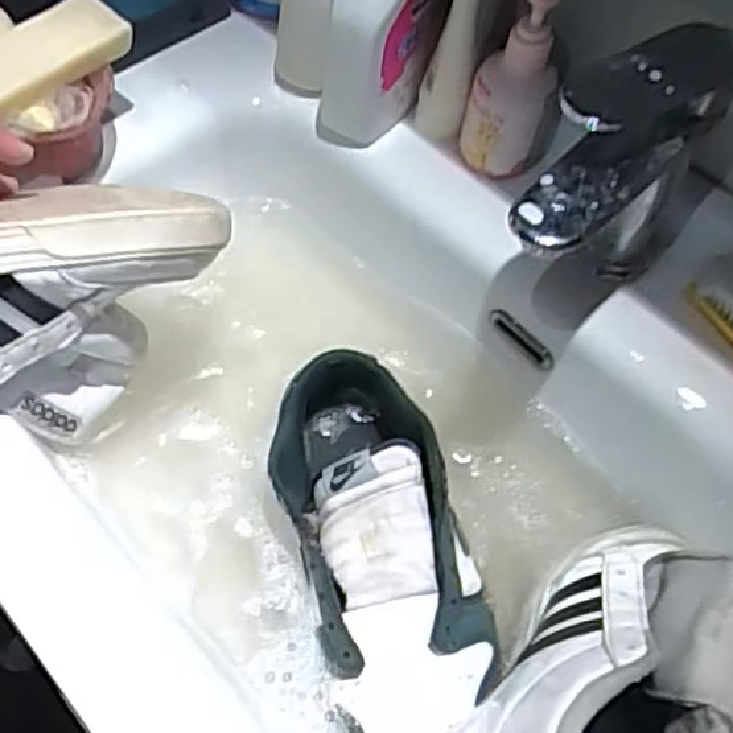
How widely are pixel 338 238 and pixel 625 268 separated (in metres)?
0.214

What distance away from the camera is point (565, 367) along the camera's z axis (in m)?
0.603

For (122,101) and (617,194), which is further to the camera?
(122,101)

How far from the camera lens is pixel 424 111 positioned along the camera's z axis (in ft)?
2.101

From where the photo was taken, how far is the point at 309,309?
0.654m

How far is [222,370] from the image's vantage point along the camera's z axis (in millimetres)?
611

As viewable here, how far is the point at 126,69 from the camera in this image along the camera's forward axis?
0.654 m

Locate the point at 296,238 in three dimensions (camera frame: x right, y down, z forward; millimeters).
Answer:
(-58, -103, 693)

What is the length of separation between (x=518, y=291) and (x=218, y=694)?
0.326 meters

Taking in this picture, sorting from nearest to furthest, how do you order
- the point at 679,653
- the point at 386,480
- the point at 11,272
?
1. the point at 11,272
2. the point at 679,653
3. the point at 386,480

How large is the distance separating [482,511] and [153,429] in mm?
225

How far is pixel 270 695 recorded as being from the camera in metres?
0.492

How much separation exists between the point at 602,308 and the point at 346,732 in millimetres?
304

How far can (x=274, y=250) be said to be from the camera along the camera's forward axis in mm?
678

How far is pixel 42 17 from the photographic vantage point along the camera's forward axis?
0.543 meters

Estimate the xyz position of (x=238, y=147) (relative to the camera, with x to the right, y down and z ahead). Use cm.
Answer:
(-10.1, -17.2, 67.0)

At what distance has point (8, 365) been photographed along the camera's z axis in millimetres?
461

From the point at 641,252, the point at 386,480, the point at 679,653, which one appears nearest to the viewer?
the point at 679,653

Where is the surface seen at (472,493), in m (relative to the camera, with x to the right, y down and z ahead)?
(0.067, 0.083, 0.591)

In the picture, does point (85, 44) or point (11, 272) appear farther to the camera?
point (85, 44)

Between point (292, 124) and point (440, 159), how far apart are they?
0.387 ft

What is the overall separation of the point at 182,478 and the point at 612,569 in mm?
263

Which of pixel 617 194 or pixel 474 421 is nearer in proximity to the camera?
pixel 617 194
